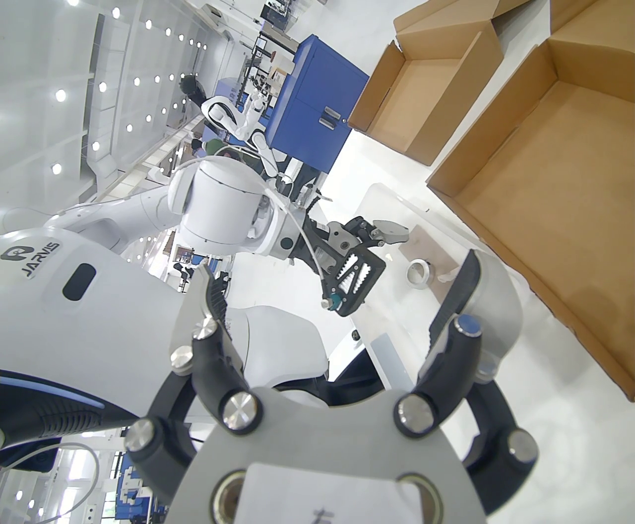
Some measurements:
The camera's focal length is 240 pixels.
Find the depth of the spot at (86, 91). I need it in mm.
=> about 3396 mm
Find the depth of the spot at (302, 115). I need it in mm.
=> about 1407 mm
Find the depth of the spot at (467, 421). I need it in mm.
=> about 285 mm
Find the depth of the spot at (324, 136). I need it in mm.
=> about 1483 mm
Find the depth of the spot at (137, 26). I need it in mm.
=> about 3734 mm
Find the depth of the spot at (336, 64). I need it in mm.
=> about 1363 mm
